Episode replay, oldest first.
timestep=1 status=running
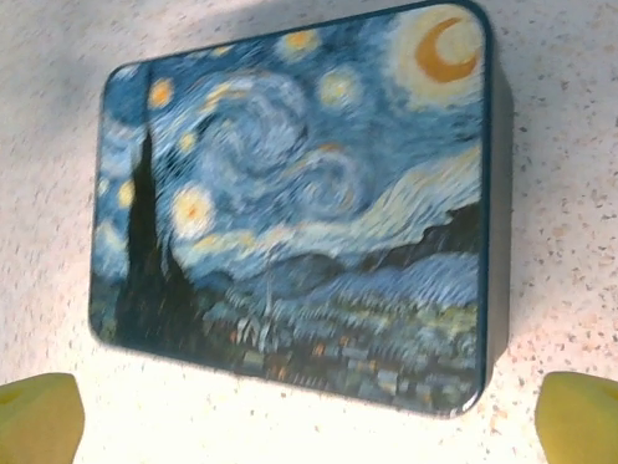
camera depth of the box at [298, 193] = 17.1 centimeters
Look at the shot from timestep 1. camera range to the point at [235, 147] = 18.5 centimeters
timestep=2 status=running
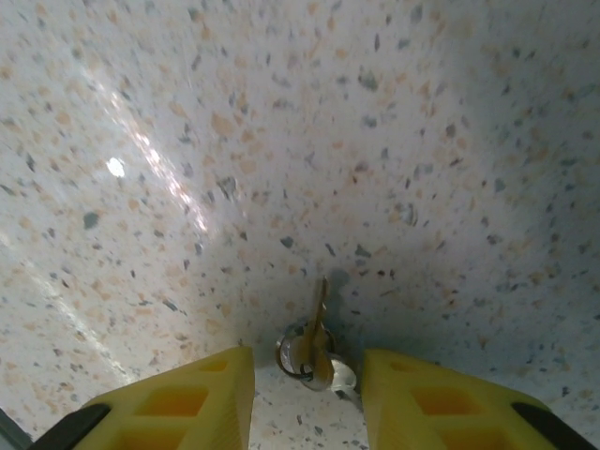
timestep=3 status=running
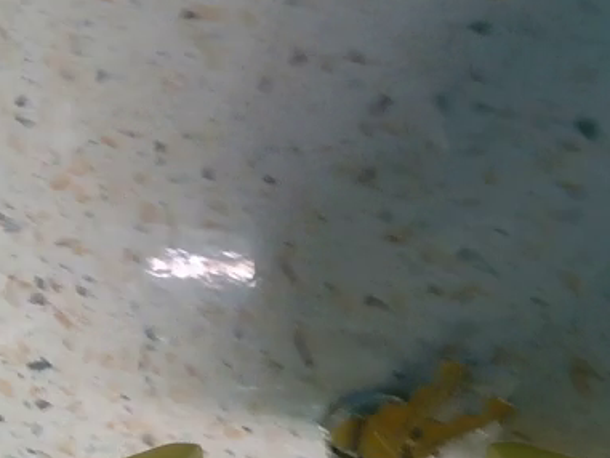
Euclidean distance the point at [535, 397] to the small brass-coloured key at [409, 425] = 1.9 centimeters
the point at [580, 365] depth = 8.5 centimeters
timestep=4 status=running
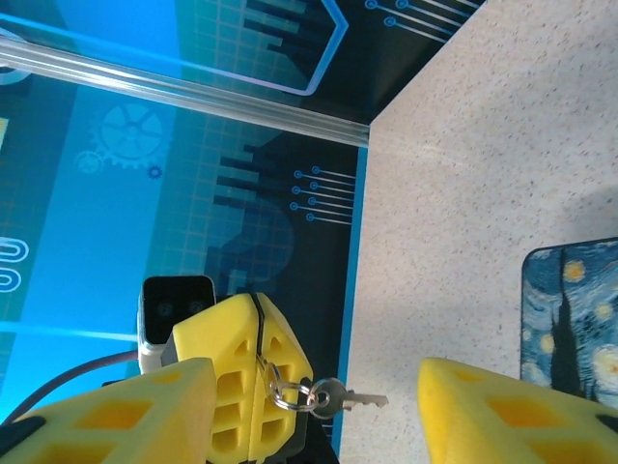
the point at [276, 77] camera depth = 73.2 centimeters
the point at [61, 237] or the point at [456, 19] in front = the point at [456, 19]
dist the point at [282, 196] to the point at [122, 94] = 38.7 centimeters
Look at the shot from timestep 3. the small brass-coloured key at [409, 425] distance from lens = 9.5 centimeters
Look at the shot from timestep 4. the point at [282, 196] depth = 82.9 centimeters
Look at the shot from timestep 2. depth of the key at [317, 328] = 9.1 centimeters
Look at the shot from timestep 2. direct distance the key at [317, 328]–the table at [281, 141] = 4.6 centimeters
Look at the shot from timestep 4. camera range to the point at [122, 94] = 76.9 centimeters
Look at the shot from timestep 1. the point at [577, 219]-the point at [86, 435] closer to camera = the point at [577, 219]
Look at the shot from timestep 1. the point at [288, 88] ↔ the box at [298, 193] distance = 3.9 centimeters
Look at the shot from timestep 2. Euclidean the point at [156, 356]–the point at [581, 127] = 11.6 centimeters
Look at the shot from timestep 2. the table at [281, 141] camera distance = 8.1 centimeters
